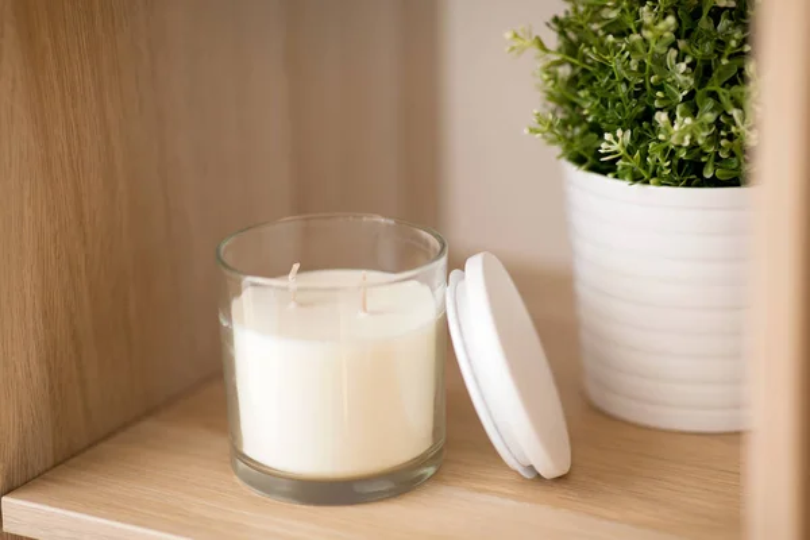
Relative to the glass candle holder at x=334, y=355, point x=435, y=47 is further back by 7.7 inches.
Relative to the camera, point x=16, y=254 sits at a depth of 26.8 inches.
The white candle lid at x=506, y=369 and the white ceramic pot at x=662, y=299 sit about 3.4 inches from each other.
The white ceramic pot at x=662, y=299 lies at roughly 28.4 inches from the camera.
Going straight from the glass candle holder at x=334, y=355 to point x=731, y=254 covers 6.8 inches.
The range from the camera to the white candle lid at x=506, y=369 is 26.7 inches.
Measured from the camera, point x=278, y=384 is 26.5 inches away.
